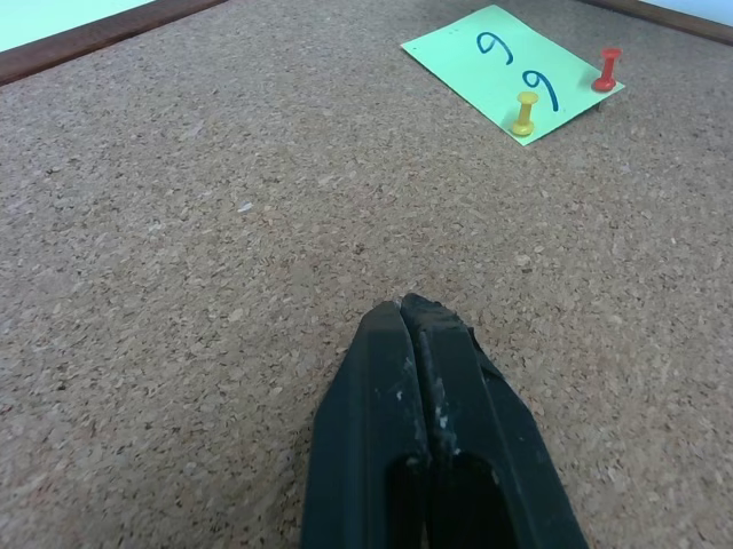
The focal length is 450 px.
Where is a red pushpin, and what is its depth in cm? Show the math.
Position in the image: (606, 71)
Opposite edges: (602, 92), (614, 48)
Size in pixels = sqrt((614 - 602)**2 + (92 - 48)**2) = 46 px
Physical size ~ 1.7 cm
Distance = focal length * physical size / size in pixels = 450 * 1.7 / 46 = 16.6 cm
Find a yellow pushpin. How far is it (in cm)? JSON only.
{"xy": [523, 111], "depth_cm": 15.2}
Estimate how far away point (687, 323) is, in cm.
11.1
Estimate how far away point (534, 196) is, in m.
0.137
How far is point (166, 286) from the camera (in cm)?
10.8
